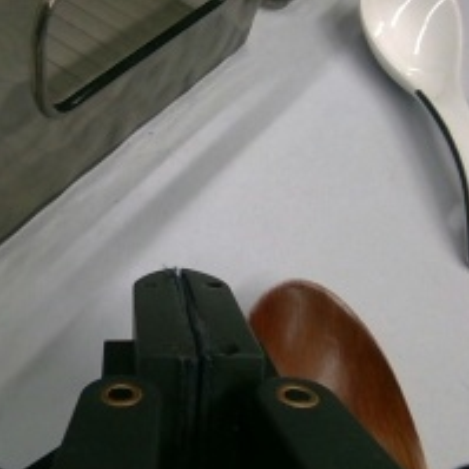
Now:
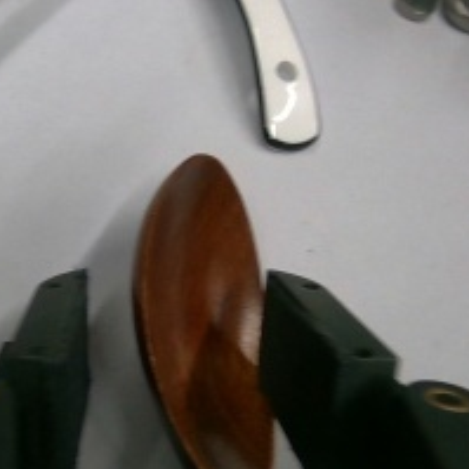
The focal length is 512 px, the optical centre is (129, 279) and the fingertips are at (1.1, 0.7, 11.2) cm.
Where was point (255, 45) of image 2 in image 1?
[466, 177]
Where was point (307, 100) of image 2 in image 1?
out of view
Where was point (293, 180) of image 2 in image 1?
out of view
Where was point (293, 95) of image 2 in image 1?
out of view
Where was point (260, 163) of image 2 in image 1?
[466, 283]
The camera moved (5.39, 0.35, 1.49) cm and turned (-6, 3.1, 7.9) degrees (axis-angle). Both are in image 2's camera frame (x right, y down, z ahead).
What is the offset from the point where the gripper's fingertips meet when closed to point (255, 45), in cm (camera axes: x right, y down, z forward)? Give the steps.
Same point in image 1: (466, 177)
Lens distortion: small
Corrected for the turn = (466, 177) rotated by (6, -3.1, -7.9) degrees = (417, 80)
Disparity in x = 417 - 255 = 162 px
Pixels from centre = 417 - 129 = 288 px
Depth = (focal length * move right - pixels from centre * move ahead) / disparity = (512 * 5.39 - 288 * 1.49) / 162 = (2759.68 - 429.12) / 162 = 2330.56 / 162 = 14.4 cm
Right of the camera = (x - centre x) * depth / focal length = (255 - 129) * 14.4 / 512 = 3.5 cm
Down from the camera = (y - centre y) * depth / focal length = (45 - 279) * 14.4 / 512 = -6.6 cm
From the fingertips = (right, down, depth) - fingertips = (3.5, -6.6, 14.4) - (1.1, 0.7, 11.2) = (2.4, -7.3, 3.2) cm
Would closing now pinch that exact spot? no
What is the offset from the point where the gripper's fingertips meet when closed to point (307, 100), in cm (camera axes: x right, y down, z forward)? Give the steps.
Same point in image 1: out of view, so can't triangulate
Depth by eye ≈ 13.9 cm
Right of the camera = (x - centre x) * depth / focal length = (307 - 129) * 13.9 / 512 = 4.8 cm
Down from the camera = (y - centre y) * depth / focal length = (100 - 279) * 13.9 / 512 = -4.9 cm
From the fingertips = (right, down, depth) - fingertips = (4.8, -4.9, 13.9) - (1.1, 0.7, 11.2) = (3.7, -5.6, 2.7) cm
Would closing now pinch that exact spot? no
